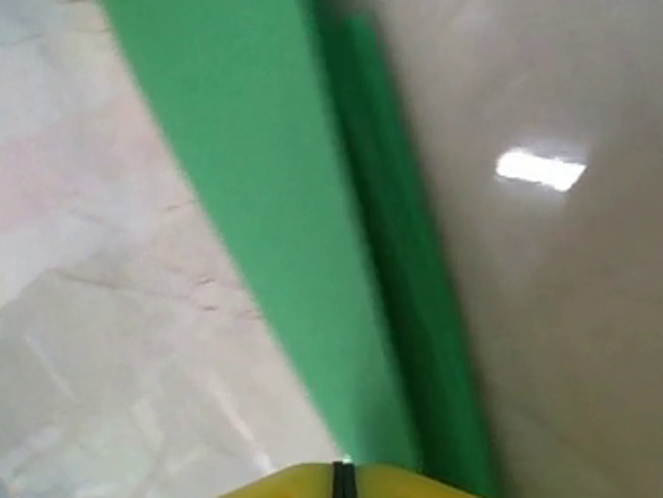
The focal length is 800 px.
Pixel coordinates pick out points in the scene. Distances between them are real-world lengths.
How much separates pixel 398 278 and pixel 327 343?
0.061ft

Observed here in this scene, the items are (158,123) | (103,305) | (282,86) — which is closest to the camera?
(282,86)

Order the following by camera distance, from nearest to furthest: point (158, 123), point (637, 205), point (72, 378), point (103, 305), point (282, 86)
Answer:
point (637, 205) < point (282, 86) < point (158, 123) < point (103, 305) < point (72, 378)

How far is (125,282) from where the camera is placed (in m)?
0.151

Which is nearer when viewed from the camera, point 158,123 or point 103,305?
point 158,123

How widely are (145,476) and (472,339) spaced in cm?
12.8

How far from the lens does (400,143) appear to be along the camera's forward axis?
0.082 meters

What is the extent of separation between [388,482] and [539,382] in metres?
0.019

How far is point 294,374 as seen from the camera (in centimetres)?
12.1

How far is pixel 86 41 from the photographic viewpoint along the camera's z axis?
120 millimetres

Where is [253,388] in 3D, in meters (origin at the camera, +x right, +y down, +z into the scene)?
(-0.013, 0.023, 0.133)

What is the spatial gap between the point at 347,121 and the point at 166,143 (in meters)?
0.042

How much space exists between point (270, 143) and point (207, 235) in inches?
1.22

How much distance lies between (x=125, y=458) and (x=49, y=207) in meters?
0.072

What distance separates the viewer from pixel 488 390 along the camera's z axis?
0.091 m

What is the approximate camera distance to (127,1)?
103 mm

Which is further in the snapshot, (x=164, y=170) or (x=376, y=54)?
(x=164, y=170)

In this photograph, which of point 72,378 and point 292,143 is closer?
point 292,143

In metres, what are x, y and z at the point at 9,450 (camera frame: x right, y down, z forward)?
(-0.117, 0.073, 0.295)

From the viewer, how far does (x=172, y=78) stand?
4.06 inches

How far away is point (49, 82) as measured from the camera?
13.5 centimetres

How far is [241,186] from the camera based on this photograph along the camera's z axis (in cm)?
10.3

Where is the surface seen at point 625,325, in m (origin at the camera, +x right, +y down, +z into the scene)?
(0.027, 0.007, 0.074)
